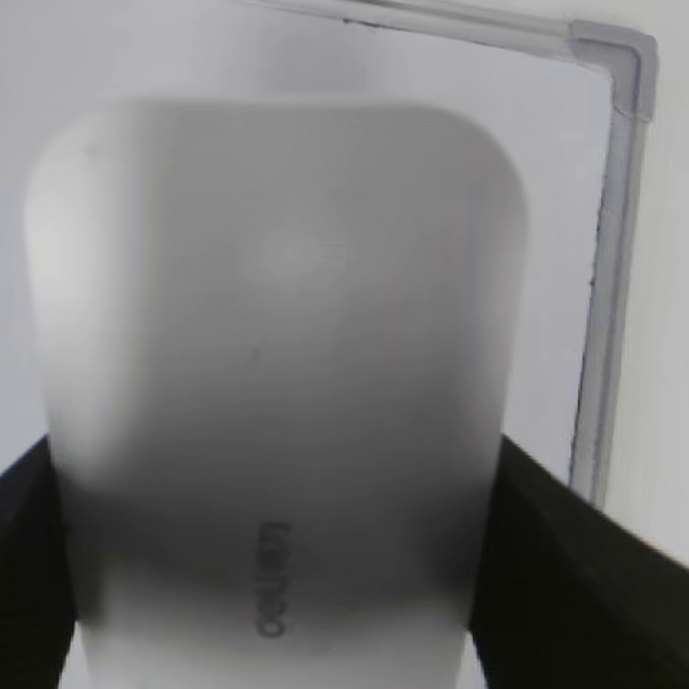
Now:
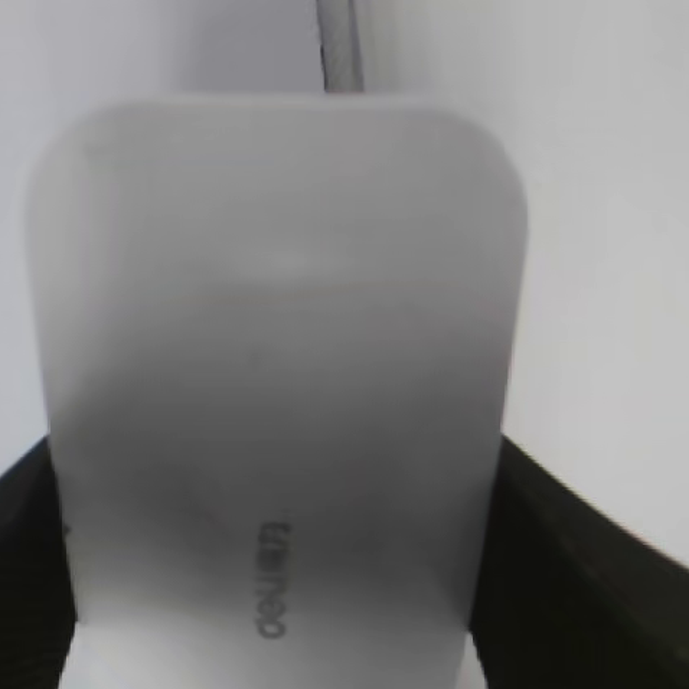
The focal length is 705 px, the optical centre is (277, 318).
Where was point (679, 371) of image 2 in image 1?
out of view
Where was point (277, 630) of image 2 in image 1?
moved
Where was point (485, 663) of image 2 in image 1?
on the gripper
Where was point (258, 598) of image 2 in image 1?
moved
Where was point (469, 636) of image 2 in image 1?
on the gripper
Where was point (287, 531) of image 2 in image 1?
moved
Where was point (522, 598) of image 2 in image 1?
on the gripper
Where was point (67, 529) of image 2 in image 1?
on the gripper
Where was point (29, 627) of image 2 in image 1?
on the gripper
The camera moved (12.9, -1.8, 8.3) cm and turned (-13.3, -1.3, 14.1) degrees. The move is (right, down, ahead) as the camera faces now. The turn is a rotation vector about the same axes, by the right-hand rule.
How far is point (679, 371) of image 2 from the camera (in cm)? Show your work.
Same point in image 1: out of view, so can't triangulate
Depth ≈ 27.4 cm
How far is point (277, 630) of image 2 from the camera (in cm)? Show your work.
Same point in image 1: it moved, so can't triangulate
Depth ≈ 10.7 cm
